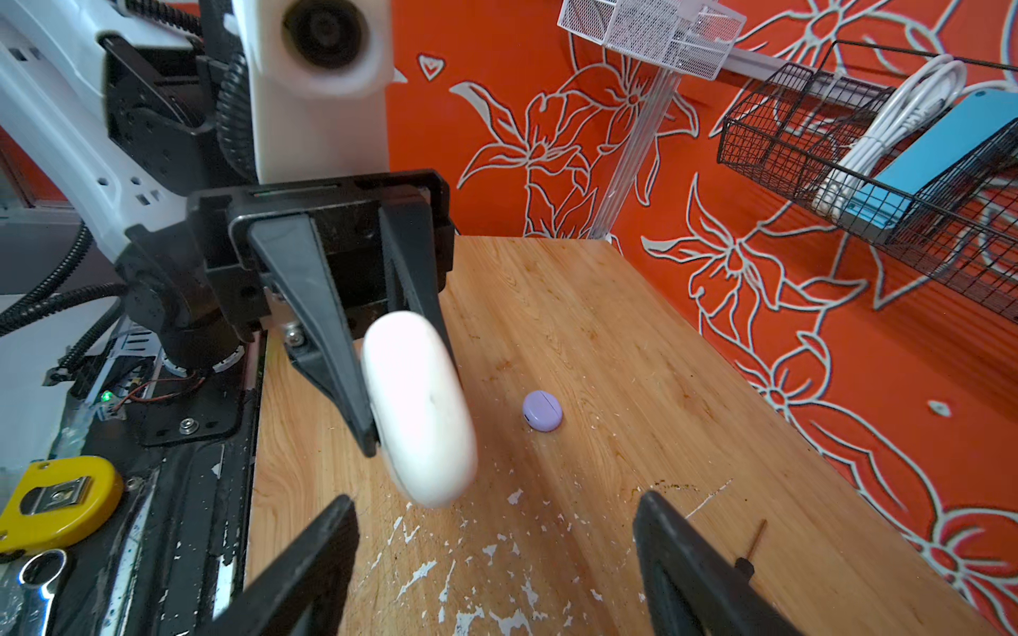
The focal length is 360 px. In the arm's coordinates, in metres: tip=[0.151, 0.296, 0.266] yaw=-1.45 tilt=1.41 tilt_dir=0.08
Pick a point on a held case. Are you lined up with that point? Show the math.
Held case: at (420, 414)
Spot straight below the gripper: below the picture
Error right in the picture ≈ -0.023 m
Error up in the picture ≈ 0.012 m
Picture right, in the arm's axes = (cos(yaw), sin(yaw)) = (cos(-1.45), sin(-1.45)) = (0.121, -0.993)
Picture up, in the arm's axes = (-sin(yaw), cos(yaw)) = (0.993, 0.121)
Move = error right · picture right + error up · picture up = -0.023 · (0.121, -0.993) + 0.012 · (0.993, 0.121) = (0.009, 0.024) m
Target = tip + move = (0.151, 0.296) + (0.009, 0.024) = (0.160, 0.320) m
Distance to move = √(0.009² + 0.024²) = 0.026 m
Lined up (within 0.02 m)? 0.026 ≥ 0.02, so no
